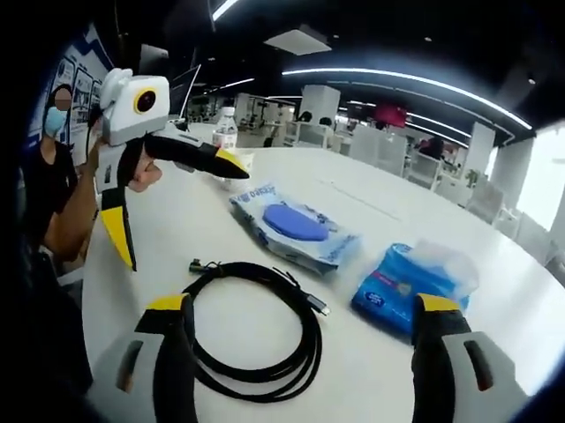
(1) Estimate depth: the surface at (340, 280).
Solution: 0.214 m
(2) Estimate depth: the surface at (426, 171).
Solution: 2.117 m
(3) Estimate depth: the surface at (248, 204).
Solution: 0.307 m
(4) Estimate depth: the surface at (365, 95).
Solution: 4.028 m
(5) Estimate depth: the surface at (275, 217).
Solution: 0.283 m
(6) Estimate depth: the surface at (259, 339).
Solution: 0.135 m
